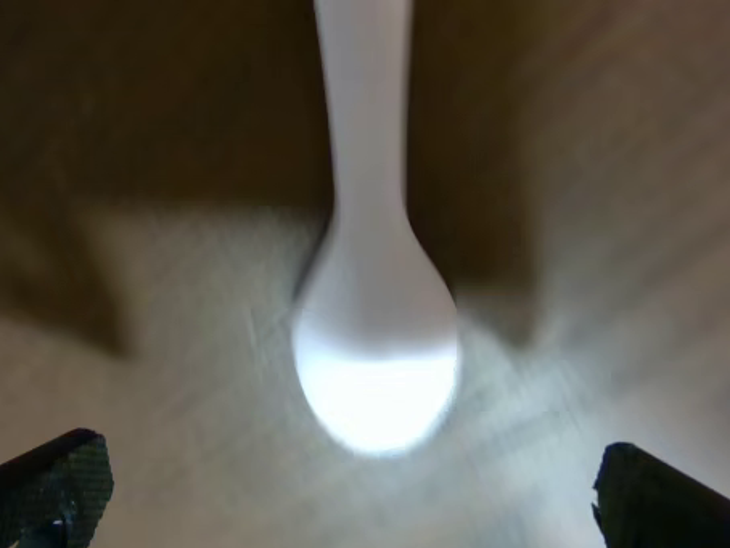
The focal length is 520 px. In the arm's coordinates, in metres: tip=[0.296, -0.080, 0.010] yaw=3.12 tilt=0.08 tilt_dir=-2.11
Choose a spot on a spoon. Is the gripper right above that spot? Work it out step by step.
Spoon: pixel (377, 314)
Going straight down, the gripper lands at: (345, 423)
Gap right in the image ≈ 0.005 m
Gap up in the image ≈ 0.024 m
Image right, in the arm's axes = (cos(yaw), sin(yaw)) = (cos(3.12), sin(3.12)) = (-1.000, 0.022)
Image up, in the arm's axes = (-sin(yaw), cos(yaw)) = (-0.022, -1.000)
Move = gap right × image right + gap up × image up = 0.005 × (-1.000, 0.022) + 0.024 × (-0.022, -1.000) = (-0.006, -0.024) m
Goal = tip + move = (0.296, -0.080) + (-0.006, -0.024) = (0.290, -0.104) m
Distance to move = √((-0.006)² + (-0.024)²) = 0.025 m
Lined up (within 0.02 m)? 0.025 ≥ 0.02, so no
